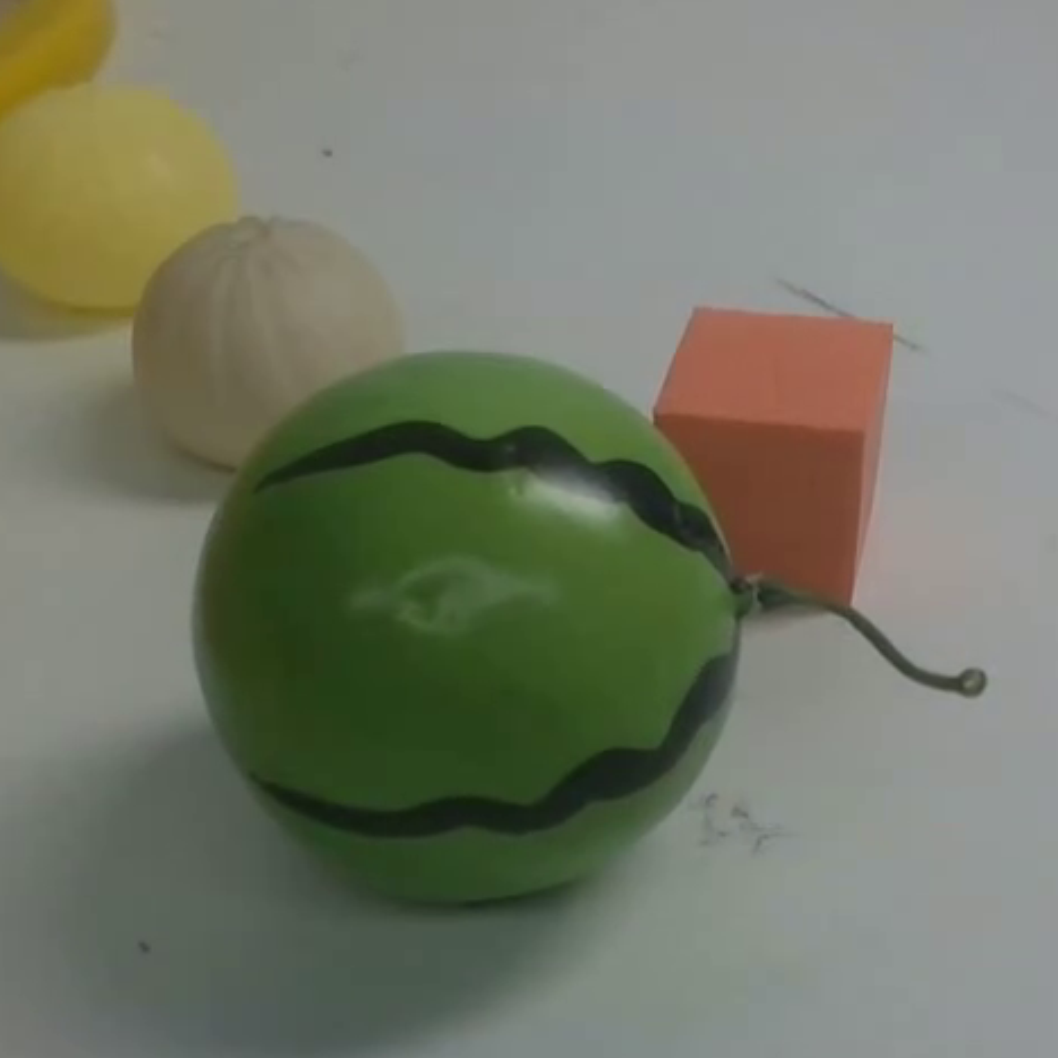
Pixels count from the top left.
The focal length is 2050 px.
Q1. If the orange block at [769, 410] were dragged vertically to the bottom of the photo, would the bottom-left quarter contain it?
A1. no

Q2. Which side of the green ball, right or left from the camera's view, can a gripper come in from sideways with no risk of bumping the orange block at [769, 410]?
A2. left

